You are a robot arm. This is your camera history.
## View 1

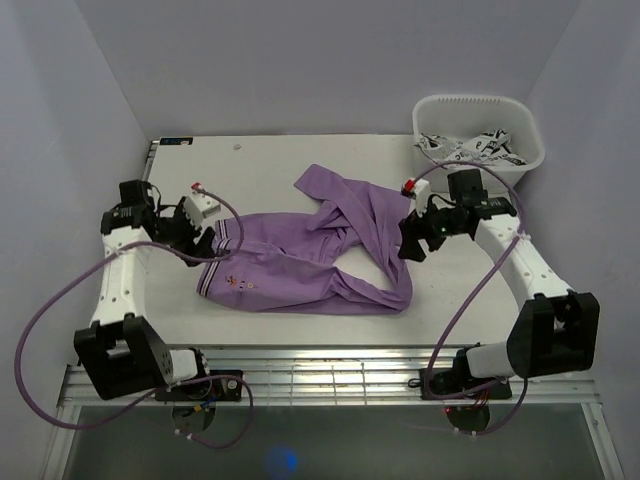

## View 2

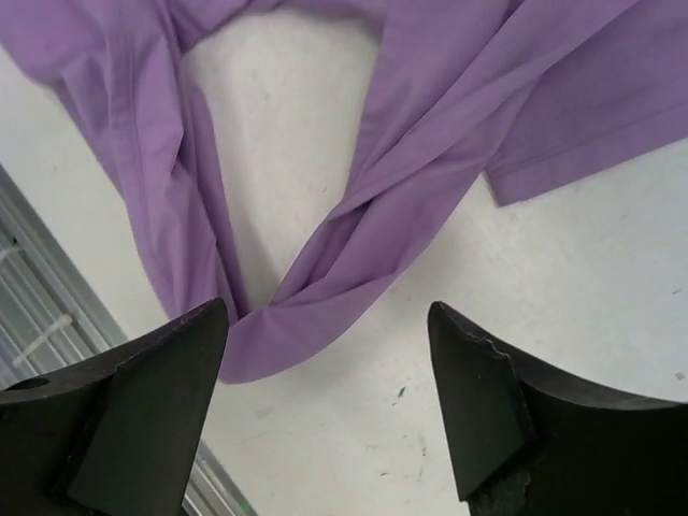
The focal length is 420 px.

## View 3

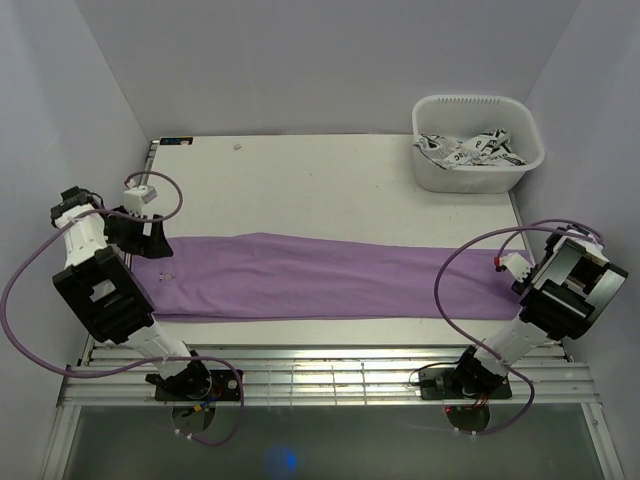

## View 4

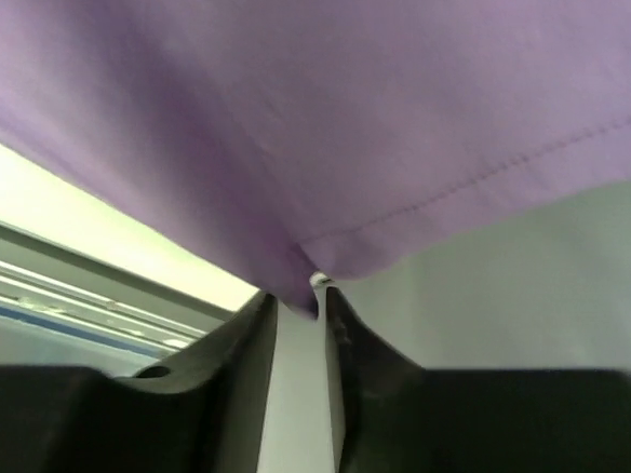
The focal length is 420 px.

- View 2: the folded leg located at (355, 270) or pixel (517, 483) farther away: The folded leg located at (355, 270)
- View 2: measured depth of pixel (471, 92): 207 mm
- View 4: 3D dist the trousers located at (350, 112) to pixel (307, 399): 162 mm
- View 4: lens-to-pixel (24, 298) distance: 210 mm
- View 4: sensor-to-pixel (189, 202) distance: 124 mm
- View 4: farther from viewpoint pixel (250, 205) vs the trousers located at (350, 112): Pixel (250, 205)
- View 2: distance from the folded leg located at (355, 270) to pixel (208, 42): 181 mm
